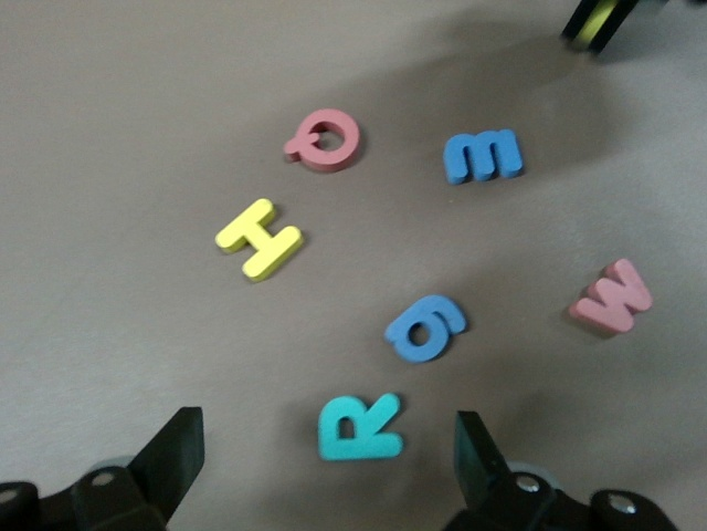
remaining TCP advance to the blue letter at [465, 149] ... 6 cm
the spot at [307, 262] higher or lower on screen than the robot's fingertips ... higher
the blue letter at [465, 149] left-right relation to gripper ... right
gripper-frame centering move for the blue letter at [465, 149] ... 7 cm right, 12 cm up
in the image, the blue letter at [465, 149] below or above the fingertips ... above
